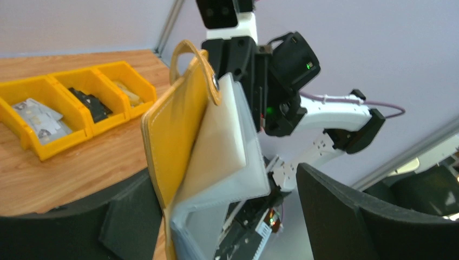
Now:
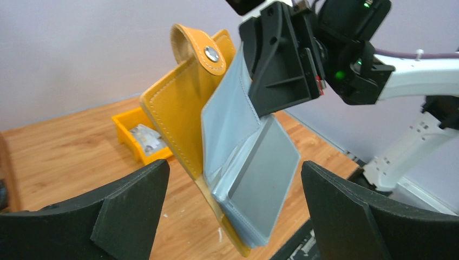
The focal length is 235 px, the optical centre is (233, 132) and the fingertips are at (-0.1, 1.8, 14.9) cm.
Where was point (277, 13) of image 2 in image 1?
[247, 48]
